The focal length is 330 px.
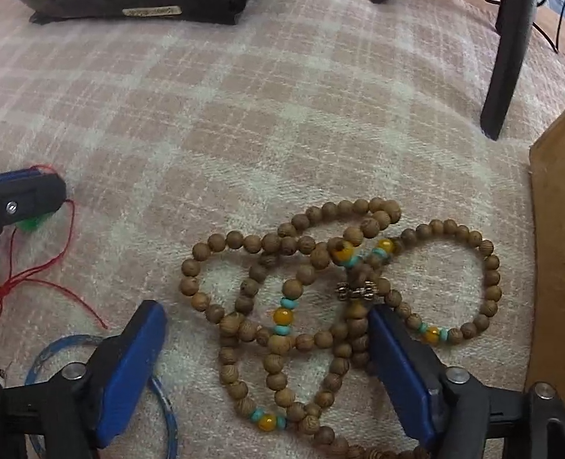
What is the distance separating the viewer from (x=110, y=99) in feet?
0.512

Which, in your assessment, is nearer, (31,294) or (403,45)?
(31,294)

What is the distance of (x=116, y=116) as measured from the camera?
0.151 m

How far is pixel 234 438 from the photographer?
0.323ft

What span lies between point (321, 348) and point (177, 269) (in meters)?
0.060

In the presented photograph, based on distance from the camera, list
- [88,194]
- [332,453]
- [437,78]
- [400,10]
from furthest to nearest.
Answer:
1. [400,10]
2. [437,78]
3. [88,194]
4. [332,453]

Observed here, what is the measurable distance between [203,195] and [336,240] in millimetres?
57

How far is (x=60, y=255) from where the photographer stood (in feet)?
0.402

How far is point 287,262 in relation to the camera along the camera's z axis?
123mm

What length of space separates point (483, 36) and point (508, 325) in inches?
8.36

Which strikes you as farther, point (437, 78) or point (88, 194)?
point (437, 78)

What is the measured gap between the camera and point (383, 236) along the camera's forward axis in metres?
0.128

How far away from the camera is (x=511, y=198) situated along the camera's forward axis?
13.5cm

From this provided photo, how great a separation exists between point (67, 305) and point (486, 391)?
0.488 ft

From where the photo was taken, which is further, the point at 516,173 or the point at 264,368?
the point at 516,173

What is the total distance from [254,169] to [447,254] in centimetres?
8.8

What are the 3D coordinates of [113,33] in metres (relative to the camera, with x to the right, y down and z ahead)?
(-0.116, -0.136, 0.182)

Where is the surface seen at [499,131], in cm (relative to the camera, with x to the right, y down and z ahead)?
(12.4, -5.4, 15.4)

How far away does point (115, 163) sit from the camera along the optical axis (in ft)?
0.459

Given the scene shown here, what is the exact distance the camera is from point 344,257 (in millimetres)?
113

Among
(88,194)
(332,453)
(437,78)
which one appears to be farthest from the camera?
(437,78)

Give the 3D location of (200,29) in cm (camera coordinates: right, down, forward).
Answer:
(-5.0, -12.6, 17.9)

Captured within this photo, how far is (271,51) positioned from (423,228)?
125 millimetres
